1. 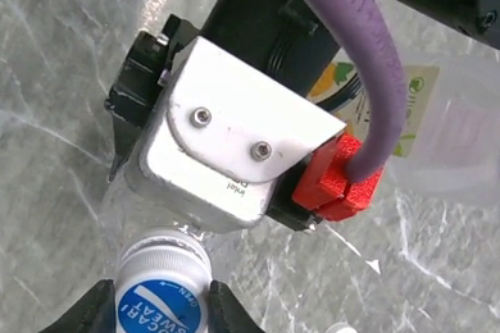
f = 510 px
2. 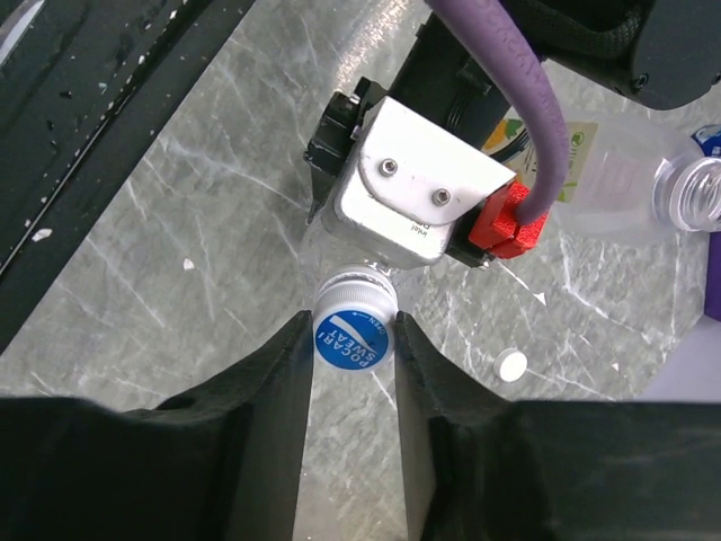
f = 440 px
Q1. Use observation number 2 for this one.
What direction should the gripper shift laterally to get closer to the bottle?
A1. right

